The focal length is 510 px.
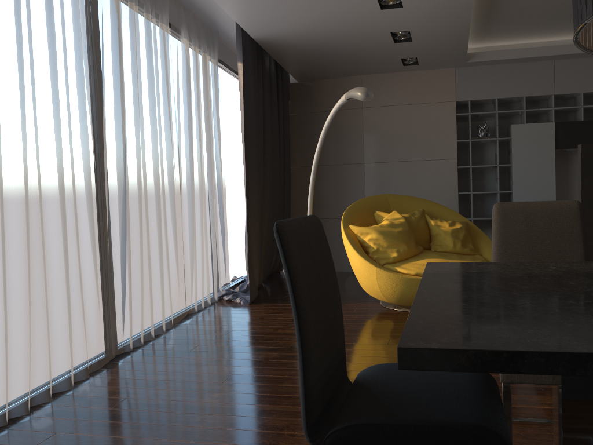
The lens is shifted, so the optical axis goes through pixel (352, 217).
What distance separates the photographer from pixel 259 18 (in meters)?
4.23

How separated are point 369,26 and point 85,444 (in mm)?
3790

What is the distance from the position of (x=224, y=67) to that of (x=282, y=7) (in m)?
1.84

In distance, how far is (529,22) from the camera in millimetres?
5171

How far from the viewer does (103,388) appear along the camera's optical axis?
9.19ft

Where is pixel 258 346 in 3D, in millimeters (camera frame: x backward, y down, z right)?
(-3491, 882, -645)

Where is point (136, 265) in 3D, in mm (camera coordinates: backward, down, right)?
(-3539, 335, -1498)

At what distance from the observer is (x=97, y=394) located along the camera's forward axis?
2.72m

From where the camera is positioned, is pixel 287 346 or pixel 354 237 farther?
pixel 354 237

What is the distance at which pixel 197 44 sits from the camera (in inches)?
186

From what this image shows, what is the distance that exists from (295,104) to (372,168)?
4.52ft

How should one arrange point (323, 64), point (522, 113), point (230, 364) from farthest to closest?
point (522, 113)
point (323, 64)
point (230, 364)

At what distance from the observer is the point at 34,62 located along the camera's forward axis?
8.72ft

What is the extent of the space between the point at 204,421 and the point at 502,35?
4927 mm

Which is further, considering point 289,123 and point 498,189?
point 289,123

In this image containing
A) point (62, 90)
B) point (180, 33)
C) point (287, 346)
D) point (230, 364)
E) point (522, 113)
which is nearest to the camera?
point (62, 90)

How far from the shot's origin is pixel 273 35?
185 inches

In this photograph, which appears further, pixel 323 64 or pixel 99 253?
pixel 323 64

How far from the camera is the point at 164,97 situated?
13.1 feet

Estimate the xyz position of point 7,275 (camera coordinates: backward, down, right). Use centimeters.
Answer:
(-243, 28, -164)

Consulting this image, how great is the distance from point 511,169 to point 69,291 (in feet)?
16.5

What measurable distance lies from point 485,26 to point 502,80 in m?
0.99

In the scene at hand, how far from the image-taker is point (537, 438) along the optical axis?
2.08 meters
